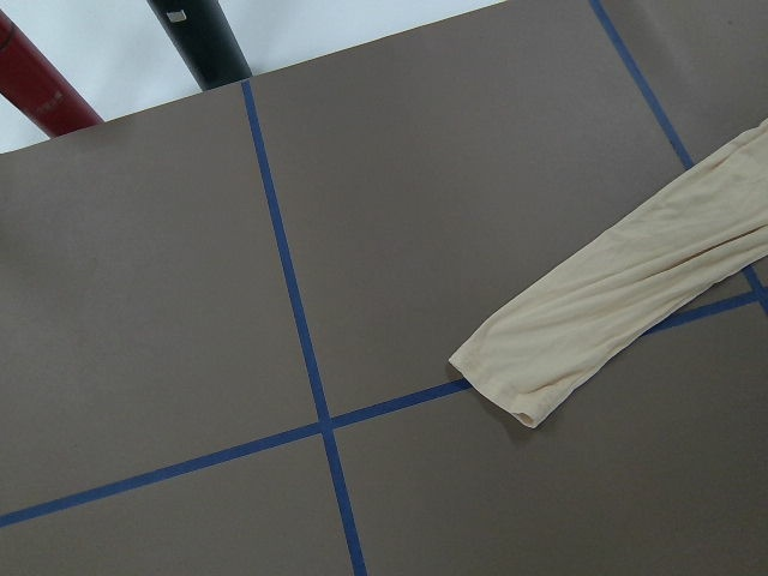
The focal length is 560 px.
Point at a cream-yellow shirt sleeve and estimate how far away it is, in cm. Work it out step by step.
Pixel: (612, 301)
Endpoints: (603, 233), (665, 317)
Size in pixels = √((665 − 603)² + (317 − 233)²) = 104 px
True size ≈ 9.0 cm
Depth = focal length × true size ÷ size in pixels = 560 × 9.0 ÷ 104 = 48.5 cm
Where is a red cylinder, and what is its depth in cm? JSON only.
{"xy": [42, 84], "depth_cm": 60.0}
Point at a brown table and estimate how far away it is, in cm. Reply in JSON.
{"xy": [145, 301], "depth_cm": 53.7}
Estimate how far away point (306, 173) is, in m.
0.561
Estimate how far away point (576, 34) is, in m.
0.576
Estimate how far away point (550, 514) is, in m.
0.440
